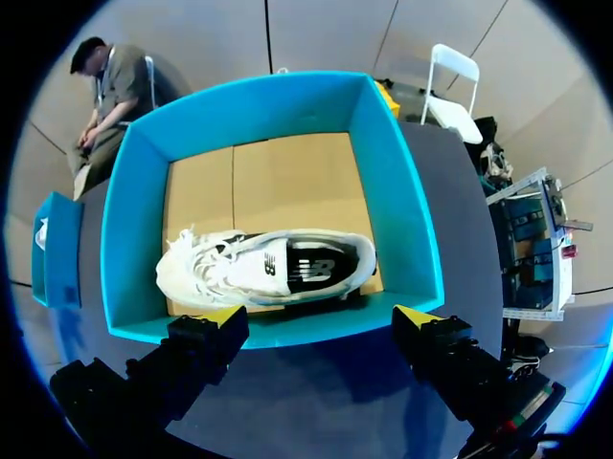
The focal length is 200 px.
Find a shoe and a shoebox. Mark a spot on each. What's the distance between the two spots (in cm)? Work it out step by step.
Shoe: at (231, 268), depth ≈ 18.7 cm
Shoebox: at (297, 185), depth ≈ 30.9 cm
Gap in the image plane ≈ 12.3 cm
Depth gap = 30.9 - 18.7 = 12.2 cm
Straight-line distance = √(gap in the image plane² + depth gap²) = √(12.3² + 12.2²) = 17.3 cm
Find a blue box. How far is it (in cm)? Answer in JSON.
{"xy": [301, 102], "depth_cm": 25.0}
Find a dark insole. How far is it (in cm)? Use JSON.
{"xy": [313, 268], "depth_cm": 24.3}
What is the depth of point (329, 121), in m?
0.304
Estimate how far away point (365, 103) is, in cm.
23.7
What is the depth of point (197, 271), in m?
0.188
